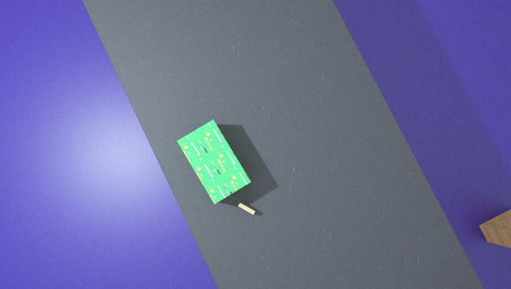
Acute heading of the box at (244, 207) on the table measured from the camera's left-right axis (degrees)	29°
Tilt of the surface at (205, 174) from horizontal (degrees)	0°
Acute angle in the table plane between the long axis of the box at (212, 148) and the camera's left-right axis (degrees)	59°
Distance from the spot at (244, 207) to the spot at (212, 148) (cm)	21 cm
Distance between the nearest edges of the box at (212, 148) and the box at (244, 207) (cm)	4 cm
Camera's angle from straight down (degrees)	5°
